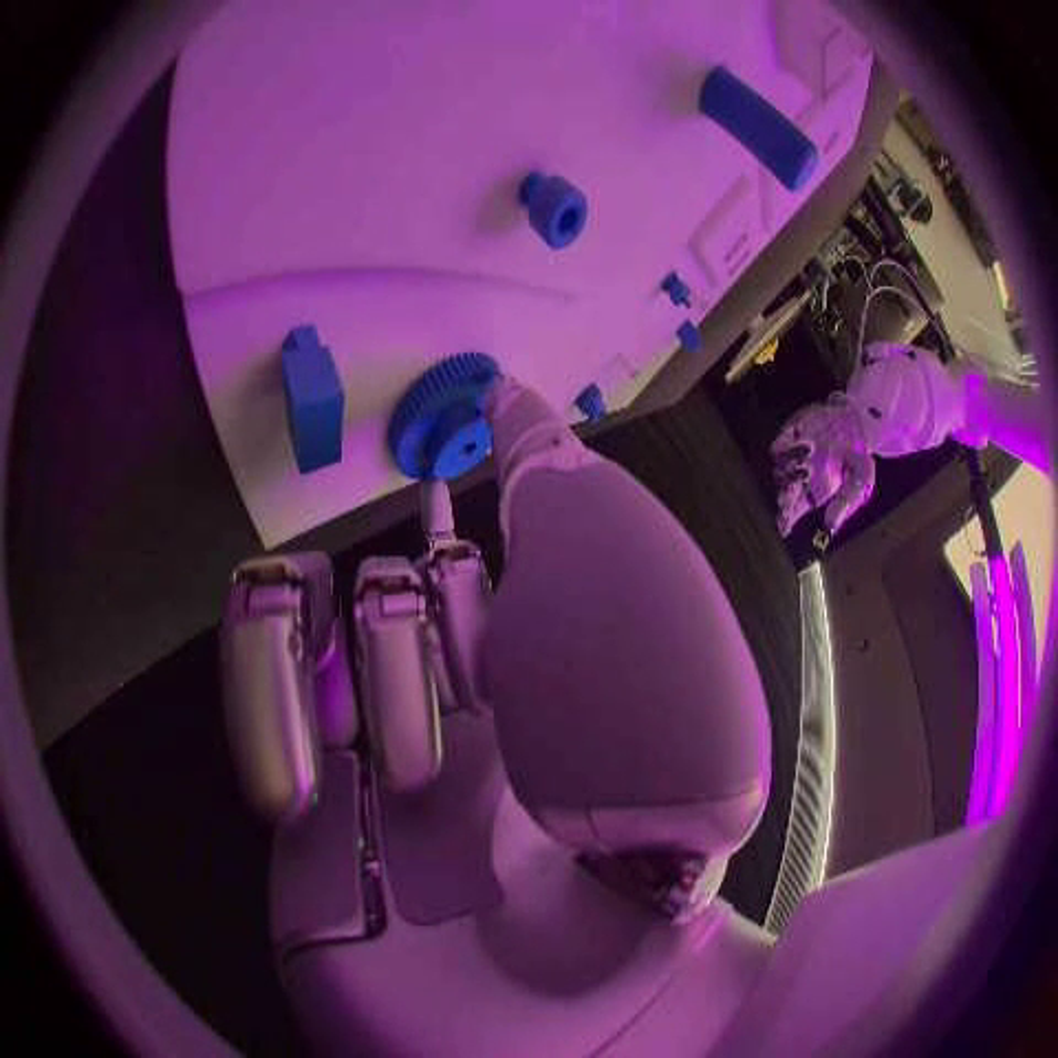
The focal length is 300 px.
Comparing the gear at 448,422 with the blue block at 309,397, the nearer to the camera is the blue block.
